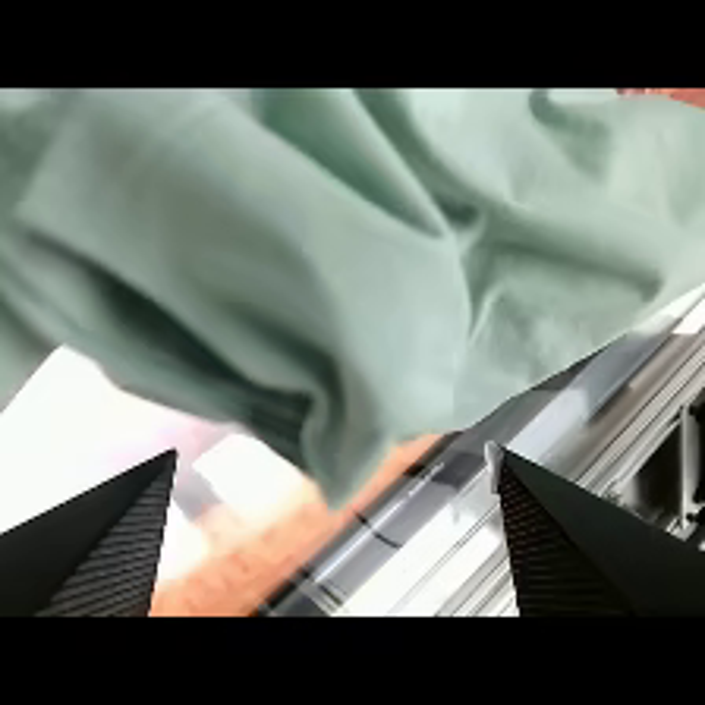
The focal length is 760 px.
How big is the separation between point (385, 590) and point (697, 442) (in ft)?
1.055

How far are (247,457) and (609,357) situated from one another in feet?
0.929

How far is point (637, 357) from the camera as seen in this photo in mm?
522

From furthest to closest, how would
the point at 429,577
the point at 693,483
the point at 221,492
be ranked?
the point at 693,483
the point at 429,577
the point at 221,492

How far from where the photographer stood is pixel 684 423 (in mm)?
579

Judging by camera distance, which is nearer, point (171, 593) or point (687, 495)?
point (171, 593)

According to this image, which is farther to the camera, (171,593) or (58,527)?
(171,593)

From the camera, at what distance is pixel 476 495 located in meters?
0.453

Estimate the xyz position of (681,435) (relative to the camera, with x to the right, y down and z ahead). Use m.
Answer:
(0.273, 0.055, 0.585)

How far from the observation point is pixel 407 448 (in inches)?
15.84

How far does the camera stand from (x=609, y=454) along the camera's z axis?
1.768ft

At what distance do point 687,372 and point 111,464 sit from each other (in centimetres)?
45.9

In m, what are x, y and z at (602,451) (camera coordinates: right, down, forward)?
(0.194, 0.061, 0.535)

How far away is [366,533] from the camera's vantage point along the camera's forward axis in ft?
1.320

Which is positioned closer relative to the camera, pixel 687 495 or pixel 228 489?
pixel 228 489

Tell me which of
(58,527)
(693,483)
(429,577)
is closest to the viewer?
(58,527)

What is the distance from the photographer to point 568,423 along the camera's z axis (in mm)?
494

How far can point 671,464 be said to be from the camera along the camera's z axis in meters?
0.603

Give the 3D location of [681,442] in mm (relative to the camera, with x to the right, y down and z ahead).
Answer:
(274, 60, 588)

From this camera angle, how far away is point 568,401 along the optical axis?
0.484 meters

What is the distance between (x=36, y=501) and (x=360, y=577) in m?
0.197

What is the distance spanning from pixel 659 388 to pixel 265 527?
1.143ft

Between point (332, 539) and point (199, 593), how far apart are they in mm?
76
